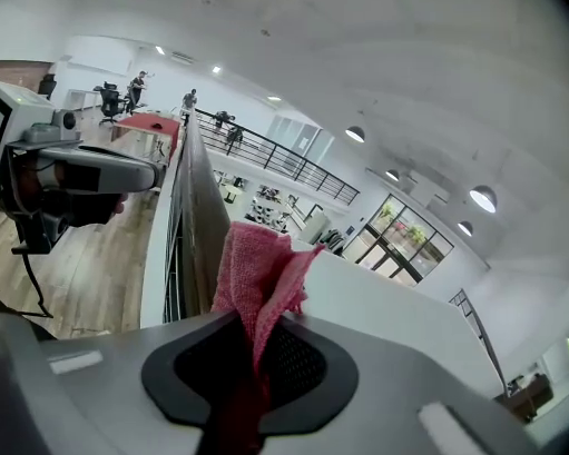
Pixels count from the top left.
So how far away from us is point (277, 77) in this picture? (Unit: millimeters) 3111
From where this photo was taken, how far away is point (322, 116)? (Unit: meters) 4.254
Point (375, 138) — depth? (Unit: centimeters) 450.1
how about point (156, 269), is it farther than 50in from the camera no
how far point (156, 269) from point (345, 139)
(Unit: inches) 237.2
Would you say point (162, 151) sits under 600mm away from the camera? no
